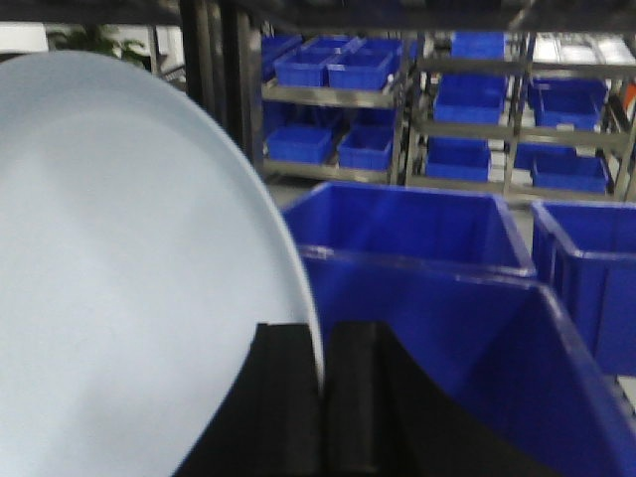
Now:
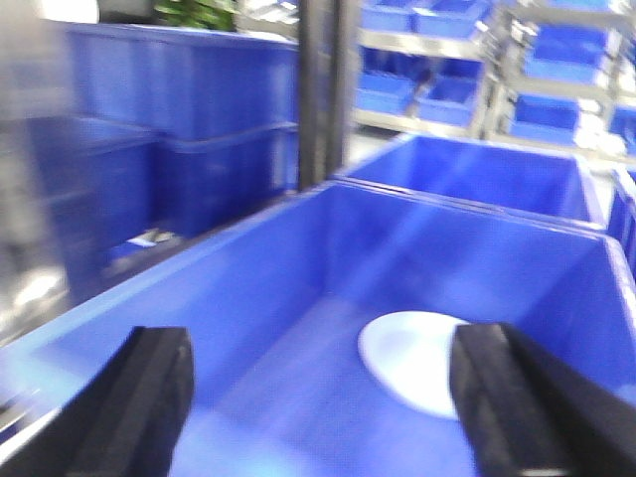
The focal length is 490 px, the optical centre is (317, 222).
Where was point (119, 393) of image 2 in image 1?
on the gripper
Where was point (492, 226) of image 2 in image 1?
[416, 282]
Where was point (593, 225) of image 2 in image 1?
[523, 271]
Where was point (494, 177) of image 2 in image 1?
[415, 223]
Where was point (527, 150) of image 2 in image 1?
[444, 193]
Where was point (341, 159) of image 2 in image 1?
hidden
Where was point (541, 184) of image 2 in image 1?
[462, 226]
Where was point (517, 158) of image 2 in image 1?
[435, 202]
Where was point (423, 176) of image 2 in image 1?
[342, 228]
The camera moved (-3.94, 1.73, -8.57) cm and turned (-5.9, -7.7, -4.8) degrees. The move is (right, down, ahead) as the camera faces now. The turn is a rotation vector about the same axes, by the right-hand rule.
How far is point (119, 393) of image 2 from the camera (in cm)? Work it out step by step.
Match in image 1: it moves with the camera, so can't triangulate
Depth ≈ 9.2 cm
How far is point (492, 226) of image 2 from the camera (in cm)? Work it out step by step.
Match in image 1: (416, 282)
Lens distortion: small
With the camera's turn undone = (416, 282) rotated by (5.9, 7.7, 4.8) degrees = (482, 244)
Disparity in y = 244 - 226 = 18 px
Pixels from centre = 244 - 222 = 22 px
Depth = (focal length · move down - pixels from centre · move ahead) / disparity = (490 · 1.73 - 22 · (-8.57)) / 18 = (847.7 - (-188.54)) / 18 = 1036.24 / 18 = 57.6 cm
